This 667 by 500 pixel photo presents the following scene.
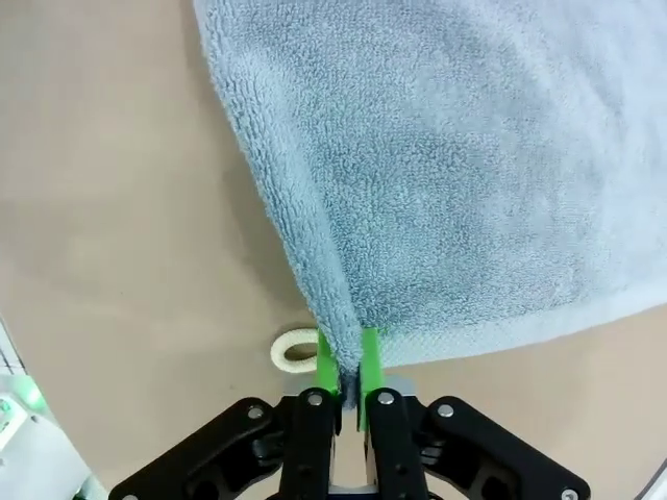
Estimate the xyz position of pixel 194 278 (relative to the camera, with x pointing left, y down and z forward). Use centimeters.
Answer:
(5.6, 0.9, 14.4)

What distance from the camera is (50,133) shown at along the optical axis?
0.115m

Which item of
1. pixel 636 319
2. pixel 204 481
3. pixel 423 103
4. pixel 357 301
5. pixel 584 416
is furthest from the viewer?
pixel 584 416

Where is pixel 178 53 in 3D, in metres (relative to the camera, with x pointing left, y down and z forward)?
(0.055, -0.071, 0.111)

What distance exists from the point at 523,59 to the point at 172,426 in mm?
233

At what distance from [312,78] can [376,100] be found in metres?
0.022

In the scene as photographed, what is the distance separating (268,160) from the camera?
113mm

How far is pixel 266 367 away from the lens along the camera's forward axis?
0.162 meters

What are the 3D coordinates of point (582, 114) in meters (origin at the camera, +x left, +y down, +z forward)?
(-0.101, -0.058, 0.123)

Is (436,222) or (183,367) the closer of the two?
(436,222)

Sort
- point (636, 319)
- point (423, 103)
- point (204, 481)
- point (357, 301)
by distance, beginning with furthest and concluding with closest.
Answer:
point (636, 319), point (357, 301), point (423, 103), point (204, 481)

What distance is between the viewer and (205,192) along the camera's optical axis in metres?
0.131

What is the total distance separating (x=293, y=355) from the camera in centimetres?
16.1

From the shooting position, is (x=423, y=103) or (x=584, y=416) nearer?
(x=423, y=103)

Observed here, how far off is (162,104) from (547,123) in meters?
0.143

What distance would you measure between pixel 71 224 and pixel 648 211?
0.874 ft

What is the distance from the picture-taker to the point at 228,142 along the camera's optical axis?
0.125m

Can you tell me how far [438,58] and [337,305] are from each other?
0.301 feet

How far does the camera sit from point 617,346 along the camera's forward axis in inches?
7.29

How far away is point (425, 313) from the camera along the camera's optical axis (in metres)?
0.146

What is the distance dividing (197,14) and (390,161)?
0.082 m

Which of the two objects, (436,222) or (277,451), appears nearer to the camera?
(277,451)

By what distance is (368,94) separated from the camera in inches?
4.48
